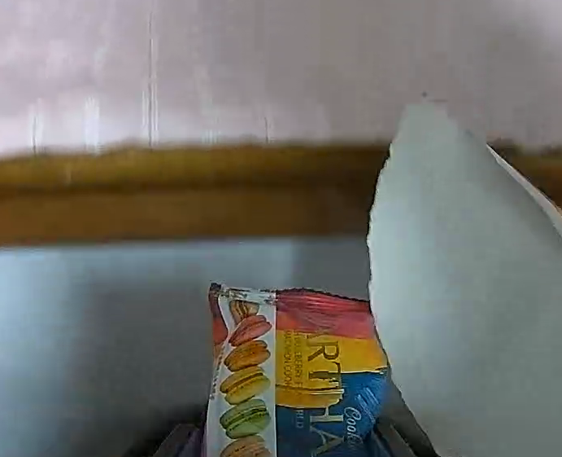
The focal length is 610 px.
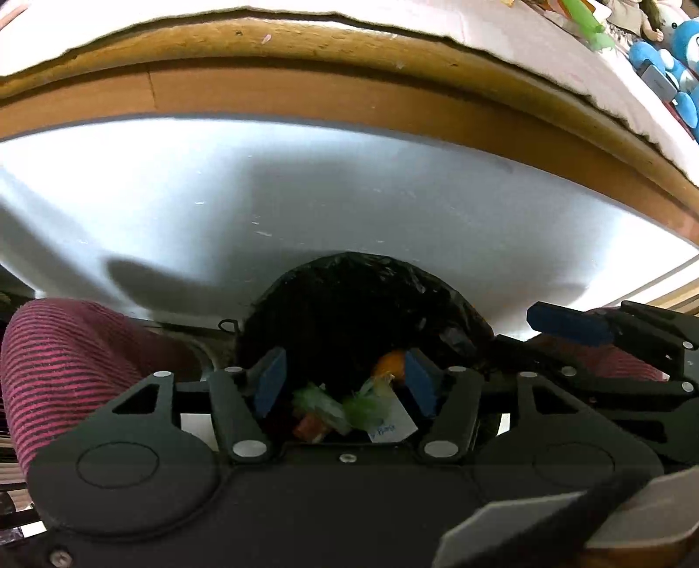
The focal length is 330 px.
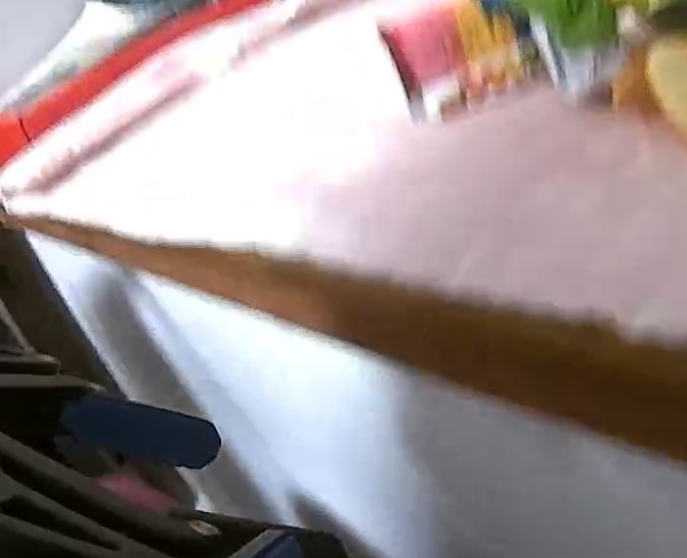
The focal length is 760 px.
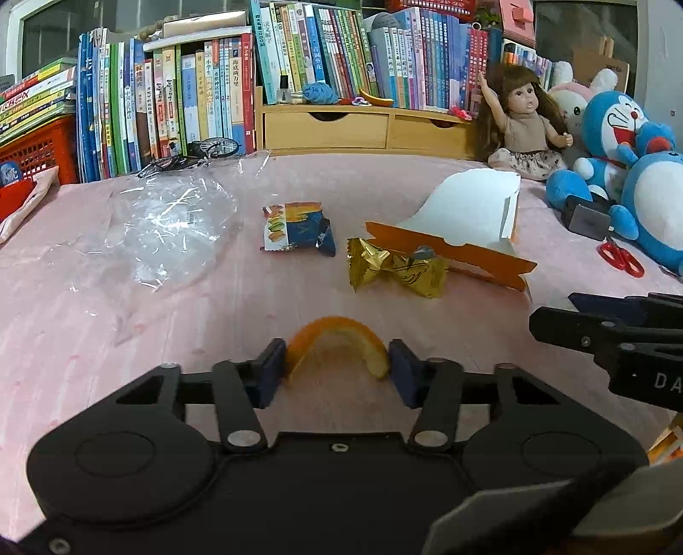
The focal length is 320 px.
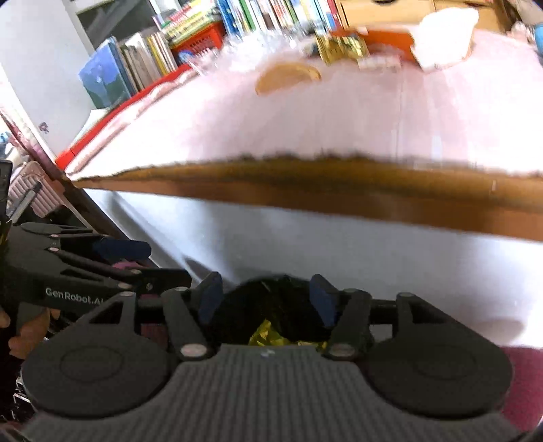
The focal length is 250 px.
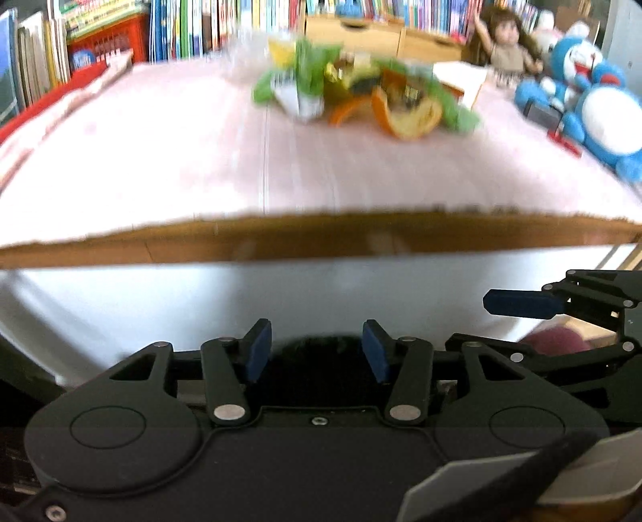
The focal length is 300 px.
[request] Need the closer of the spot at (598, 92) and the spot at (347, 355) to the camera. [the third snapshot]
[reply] spot at (598, 92)
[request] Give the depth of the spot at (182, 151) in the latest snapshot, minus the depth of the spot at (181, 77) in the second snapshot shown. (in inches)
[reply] 3.7
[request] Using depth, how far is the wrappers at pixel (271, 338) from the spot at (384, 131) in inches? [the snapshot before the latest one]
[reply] 17.0
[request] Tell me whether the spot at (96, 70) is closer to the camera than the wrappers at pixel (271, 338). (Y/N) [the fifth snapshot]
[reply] N
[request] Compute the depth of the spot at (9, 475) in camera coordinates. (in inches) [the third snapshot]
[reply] 6.0
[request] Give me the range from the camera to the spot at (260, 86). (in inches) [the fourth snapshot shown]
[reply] 20.4
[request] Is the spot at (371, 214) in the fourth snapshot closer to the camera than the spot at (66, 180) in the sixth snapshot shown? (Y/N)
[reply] N
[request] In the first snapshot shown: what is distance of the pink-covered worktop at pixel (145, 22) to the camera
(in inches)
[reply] 11.5
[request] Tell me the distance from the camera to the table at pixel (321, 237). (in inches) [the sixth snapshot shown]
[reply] 8.7
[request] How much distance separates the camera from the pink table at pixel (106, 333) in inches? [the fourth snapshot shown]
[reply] 6.5
